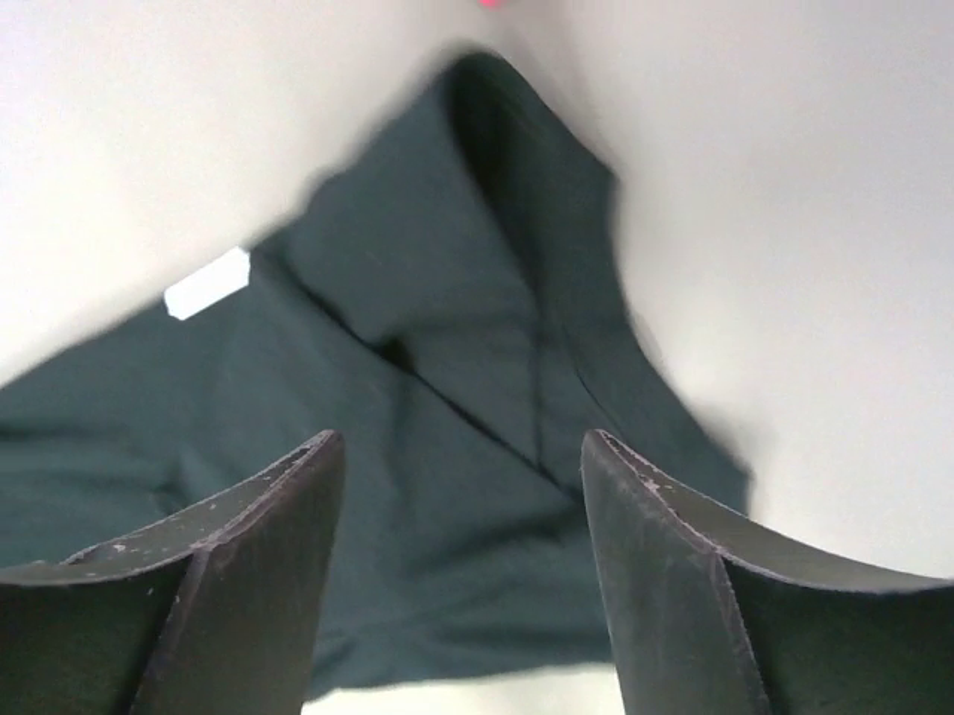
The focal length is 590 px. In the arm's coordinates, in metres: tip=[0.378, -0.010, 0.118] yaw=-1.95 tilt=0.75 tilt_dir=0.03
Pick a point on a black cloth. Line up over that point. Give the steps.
Black cloth: pixel (433, 316)
Going straight down, the gripper lands at: (547, 367)
Gap right in the image ≈ -0.047 m
Gap up in the image ≈ 0.019 m
Image right, in the arm's axes = (cos(yaw), sin(yaw)) = (cos(-1.95), sin(-1.95)) = (-0.370, -0.929)
Image up, in the arm's axes = (-sin(yaw), cos(yaw)) = (0.929, -0.370)
Move = gap right × image right + gap up × image up = -0.047 × (-0.370, -0.929) + 0.019 × (0.929, -0.370) = (0.035, 0.037) m
Goal = tip + move = (0.378, -0.010) + (0.035, 0.037) = (0.413, 0.027) m
Distance to move = √(0.035² + 0.037²) = 0.051 m
Lined up before moving (within 0.02 m)? 0.051 ≥ 0.02, so no
